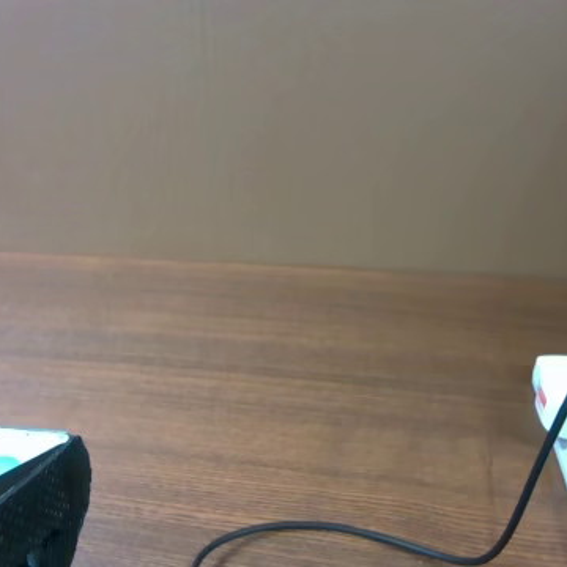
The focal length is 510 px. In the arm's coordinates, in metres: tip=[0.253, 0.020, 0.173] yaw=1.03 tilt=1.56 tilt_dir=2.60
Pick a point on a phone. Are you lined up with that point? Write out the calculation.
Phone: at (3, 448)
Spot straight below the gripper: below the picture
Gap right in the picture ~ -0.228 m
Gap up in the picture ~ 0.195 m
Picture right, in the arm's axes = (cos(yaw), sin(yaw)) = (cos(1.03), sin(1.03)) = (0.515, 0.857)
Picture up, in the arm's axes = (-sin(yaw), cos(yaw)) = (-0.857, 0.515)
Move = gap right * picture right + gap up * picture up = -0.228 * (0.515, 0.857) + 0.195 * (-0.857, 0.515) = (-0.285, -0.095) m
Target = tip + move = (0.253, 0.020) + (-0.285, -0.095) = (-0.032, -0.075) m
Distance to move = sqrt((-0.285)**2 + (-0.095)**2) = 0.300 m
Lined up (within 0.02 m)? 0.300 >= 0.02, so no
